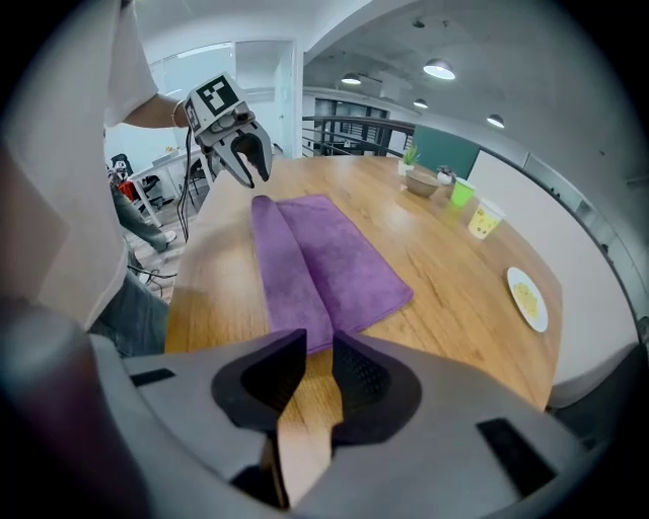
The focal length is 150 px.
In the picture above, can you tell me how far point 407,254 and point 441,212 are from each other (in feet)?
0.803

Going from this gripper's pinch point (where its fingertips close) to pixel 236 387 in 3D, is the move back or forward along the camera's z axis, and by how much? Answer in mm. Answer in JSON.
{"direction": "back", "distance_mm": 66}

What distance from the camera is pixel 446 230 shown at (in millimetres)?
289

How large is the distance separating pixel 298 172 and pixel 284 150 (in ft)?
11.779

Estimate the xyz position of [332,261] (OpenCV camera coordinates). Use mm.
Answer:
(13, 7, 218)

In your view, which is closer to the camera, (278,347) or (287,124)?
(278,347)

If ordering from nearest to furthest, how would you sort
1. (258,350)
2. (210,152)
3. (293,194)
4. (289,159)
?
(258,350) < (210,152) < (293,194) < (289,159)

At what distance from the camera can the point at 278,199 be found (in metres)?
0.338

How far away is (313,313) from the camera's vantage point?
15.7 centimetres

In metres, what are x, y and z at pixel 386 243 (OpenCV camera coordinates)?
(0.109, -0.021, 0.249)

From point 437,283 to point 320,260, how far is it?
0.180 m

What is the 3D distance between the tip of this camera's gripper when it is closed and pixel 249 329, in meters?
0.089

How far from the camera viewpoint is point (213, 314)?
15.5 centimetres

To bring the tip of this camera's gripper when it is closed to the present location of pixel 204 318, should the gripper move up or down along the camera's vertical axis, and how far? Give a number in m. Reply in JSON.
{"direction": "down", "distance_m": 0.023}

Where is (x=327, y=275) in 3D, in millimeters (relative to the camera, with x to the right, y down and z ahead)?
(5, 25, 201)

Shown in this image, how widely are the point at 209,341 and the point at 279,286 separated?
10.4 centimetres

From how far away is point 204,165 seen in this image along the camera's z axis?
4.274 feet

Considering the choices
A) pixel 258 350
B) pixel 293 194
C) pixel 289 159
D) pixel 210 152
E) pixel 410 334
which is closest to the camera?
pixel 258 350

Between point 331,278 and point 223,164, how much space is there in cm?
26.8

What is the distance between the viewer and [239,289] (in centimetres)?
18.1

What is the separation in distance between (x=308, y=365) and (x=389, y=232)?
0.248 metres

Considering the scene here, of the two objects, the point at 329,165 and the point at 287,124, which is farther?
the point at 287,124

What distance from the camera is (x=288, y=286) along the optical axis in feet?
0.589

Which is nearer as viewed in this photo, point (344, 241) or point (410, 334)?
point (410, 334)

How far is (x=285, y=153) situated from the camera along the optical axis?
10.289ft

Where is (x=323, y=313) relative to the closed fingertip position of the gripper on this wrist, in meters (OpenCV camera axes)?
(0.008, 0.008, 0.050)

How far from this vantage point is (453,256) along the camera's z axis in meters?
0.235
